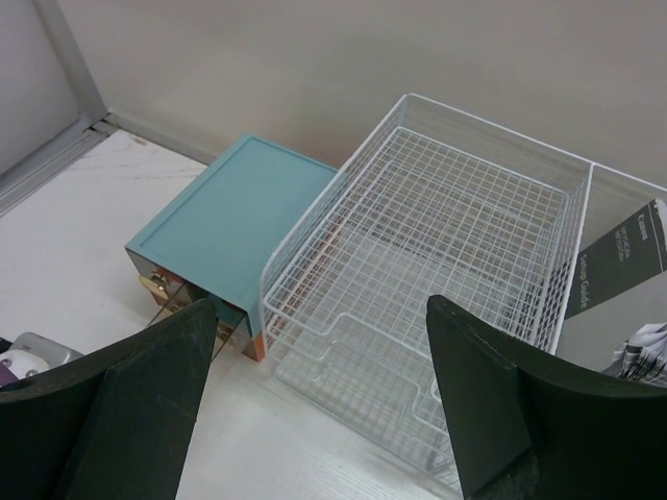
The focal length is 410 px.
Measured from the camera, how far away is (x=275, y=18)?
0.50 m

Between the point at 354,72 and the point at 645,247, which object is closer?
the point at 645,247

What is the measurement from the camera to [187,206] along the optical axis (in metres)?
0.48

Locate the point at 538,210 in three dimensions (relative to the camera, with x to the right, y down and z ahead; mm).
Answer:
(249, -52, 503)

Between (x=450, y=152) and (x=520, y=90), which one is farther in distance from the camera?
(x=450, y=152)

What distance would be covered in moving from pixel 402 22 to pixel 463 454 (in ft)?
1.44

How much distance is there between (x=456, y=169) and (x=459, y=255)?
144 millimetres

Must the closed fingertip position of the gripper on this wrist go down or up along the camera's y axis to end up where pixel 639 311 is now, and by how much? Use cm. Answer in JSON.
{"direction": "down", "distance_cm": 3.1}

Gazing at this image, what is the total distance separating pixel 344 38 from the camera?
1.554ft

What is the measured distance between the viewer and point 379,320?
0.58 meters

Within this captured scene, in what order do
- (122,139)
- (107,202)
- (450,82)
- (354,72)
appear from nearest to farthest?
(450,82) → (354,72) → (107,202) → (122,139)

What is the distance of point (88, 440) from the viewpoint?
0.237 ft

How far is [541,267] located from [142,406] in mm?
508

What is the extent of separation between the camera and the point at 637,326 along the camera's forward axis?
339 mm

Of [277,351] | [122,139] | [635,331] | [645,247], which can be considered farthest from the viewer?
[122,139]

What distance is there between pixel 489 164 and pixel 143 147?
599 mm

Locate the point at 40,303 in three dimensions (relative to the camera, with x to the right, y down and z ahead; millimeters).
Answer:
(-402, 69, 554)

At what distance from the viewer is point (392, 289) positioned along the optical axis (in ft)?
1.99

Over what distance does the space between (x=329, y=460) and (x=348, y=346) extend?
0.14 m

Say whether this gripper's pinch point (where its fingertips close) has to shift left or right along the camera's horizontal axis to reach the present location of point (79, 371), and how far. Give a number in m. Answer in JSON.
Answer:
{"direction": "left", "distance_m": 0.047}

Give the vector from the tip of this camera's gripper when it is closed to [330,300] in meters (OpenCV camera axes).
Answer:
(-0.002, 0.049, 0.439)

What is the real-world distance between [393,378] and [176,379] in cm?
45.5

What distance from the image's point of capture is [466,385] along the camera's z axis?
105mm

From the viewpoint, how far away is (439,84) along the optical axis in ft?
1.51

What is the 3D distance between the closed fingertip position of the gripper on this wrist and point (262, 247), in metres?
0.32

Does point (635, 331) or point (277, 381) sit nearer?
point (635, 331)

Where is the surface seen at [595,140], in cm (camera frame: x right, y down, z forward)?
(26.9, -11.7, 42.2)
